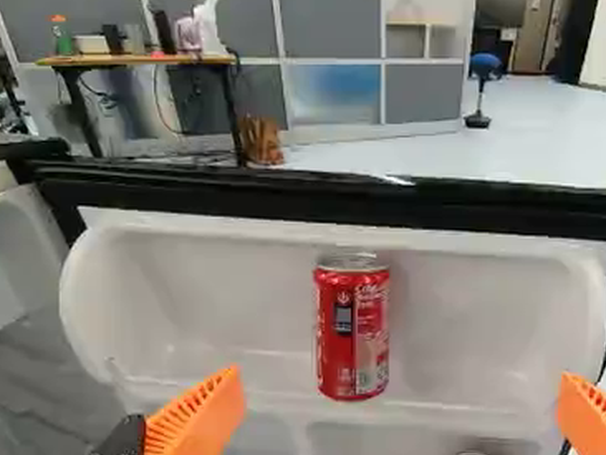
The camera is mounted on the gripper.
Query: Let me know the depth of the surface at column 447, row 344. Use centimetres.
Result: Around 31 centimeters
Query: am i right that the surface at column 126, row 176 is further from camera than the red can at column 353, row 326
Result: Yes
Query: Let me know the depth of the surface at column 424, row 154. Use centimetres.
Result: Around 338 centimeters
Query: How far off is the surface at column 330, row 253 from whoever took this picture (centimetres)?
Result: Around 31 centimeters
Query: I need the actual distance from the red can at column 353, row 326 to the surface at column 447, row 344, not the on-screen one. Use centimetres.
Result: Around 10 centimeters
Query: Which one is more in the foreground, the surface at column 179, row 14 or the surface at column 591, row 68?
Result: The surface at column 179, row 14
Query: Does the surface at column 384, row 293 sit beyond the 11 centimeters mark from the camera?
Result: Yes
